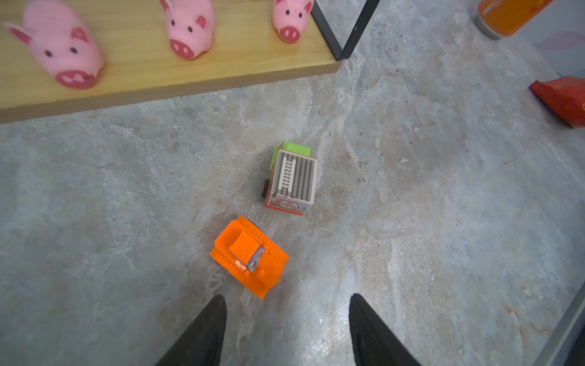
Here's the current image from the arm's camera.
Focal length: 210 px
Operator: How far left or right should I steer the arm to line up with the orange car at (249,256)? Report lengths in centimetres. Roughly is fine.
Robot: Just about 2cm to the left.
Operator: How should the TCP move, along its own three axes, to reach the grey-green car at (293,179)? Report lengths in centimetres. Roughly is fine.
Robot: Travel 0cm to the right, 4cm up and 5cm forward.
Operator: 3cm forward along the gripper axis — would that still leave it short of the orange car at (249,256)? Answer yes or no.
Robot: no
